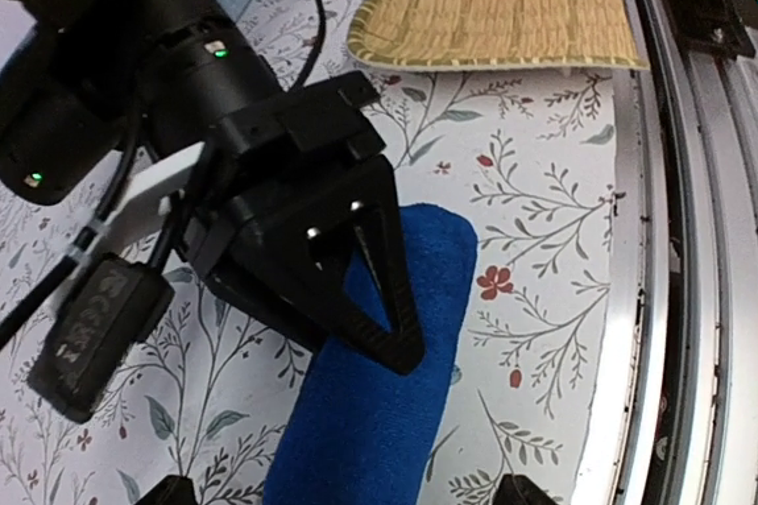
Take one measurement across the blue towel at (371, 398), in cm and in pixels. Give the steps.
Physical size ≈ 5.4 cm
Opposite edges: (306, 377), (440, 421)
Apparent size = sqrt((440 - 306)^2 + (421 - 377)^2) = 141 px
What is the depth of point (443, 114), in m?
0.275
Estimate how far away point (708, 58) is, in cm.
23.1
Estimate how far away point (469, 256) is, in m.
0.181
